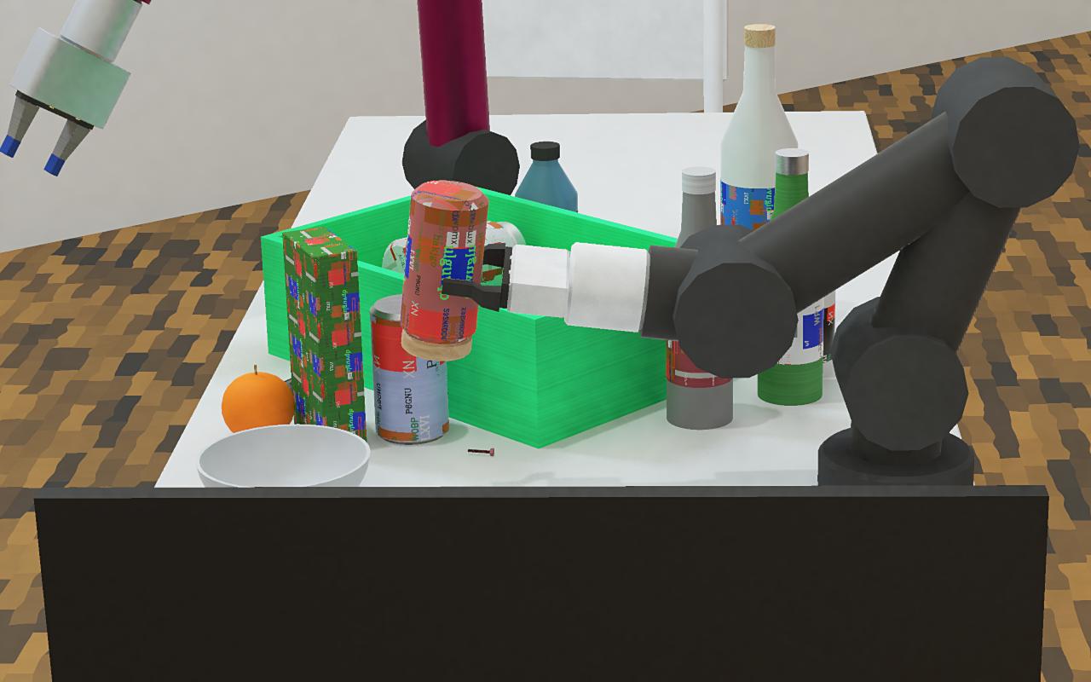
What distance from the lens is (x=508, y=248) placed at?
2.018 meters

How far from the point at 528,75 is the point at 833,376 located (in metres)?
1.434

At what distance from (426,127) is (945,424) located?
2.872ft

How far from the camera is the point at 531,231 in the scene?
8.074 ft

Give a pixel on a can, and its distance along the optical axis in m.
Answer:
[405,383], 2.145 m

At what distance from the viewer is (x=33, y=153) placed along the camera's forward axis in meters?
4.838

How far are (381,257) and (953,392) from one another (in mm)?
719

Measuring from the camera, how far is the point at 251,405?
2151 mm

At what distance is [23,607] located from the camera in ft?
10.781

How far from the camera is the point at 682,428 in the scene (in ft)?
7.187

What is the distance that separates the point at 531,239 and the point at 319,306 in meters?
0.408

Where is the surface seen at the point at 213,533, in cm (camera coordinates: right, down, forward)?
(-23.7, 13.7, 174.7)

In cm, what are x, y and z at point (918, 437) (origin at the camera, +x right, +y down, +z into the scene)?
(30.1, 7.8, 197.7)

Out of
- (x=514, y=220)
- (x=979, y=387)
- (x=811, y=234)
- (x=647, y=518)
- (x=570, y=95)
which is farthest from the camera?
(x=570, y=95)

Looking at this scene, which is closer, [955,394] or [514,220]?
[955,394]

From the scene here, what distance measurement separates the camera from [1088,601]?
3224 mm

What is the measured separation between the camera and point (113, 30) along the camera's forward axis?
91.81 inches

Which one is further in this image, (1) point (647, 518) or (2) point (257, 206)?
(2) point (257, 206)

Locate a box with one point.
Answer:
(324,330)
